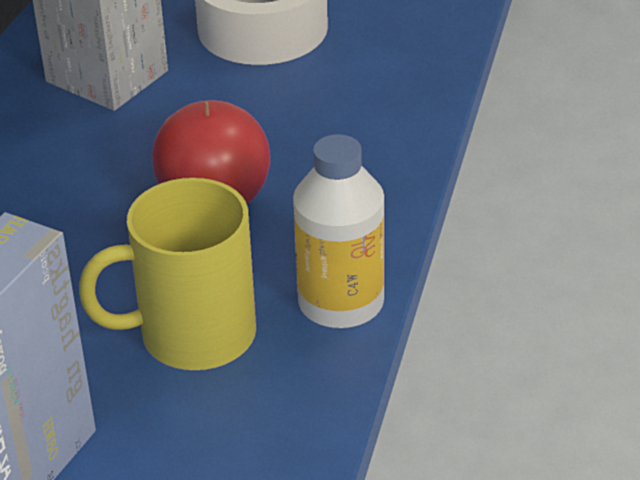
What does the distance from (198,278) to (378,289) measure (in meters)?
0.136

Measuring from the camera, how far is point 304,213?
3.445 ft

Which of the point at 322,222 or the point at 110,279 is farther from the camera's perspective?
the point at 110,279

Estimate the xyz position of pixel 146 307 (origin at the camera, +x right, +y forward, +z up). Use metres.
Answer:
(-0.111, 1.056, -0.043)

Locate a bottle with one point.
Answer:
(339, 237)

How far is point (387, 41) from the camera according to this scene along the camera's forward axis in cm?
135.7

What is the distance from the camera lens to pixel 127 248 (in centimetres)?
103.6

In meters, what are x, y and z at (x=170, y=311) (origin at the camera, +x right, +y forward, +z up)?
(-0.094, 1.042, -0.045)

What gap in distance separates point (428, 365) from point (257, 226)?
1101mm

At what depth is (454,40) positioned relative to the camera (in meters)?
1.355

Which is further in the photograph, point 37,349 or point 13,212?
point 13,212

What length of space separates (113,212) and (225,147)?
11.1cm

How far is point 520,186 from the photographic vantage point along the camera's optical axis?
8.335ft

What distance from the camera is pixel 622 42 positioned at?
283.1cm

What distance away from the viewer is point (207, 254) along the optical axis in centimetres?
101.2

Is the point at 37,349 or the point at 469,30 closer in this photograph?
the point at 37,349

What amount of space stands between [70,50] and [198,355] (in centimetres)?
33.1

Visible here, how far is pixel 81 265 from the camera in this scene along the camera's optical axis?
115.4 cm
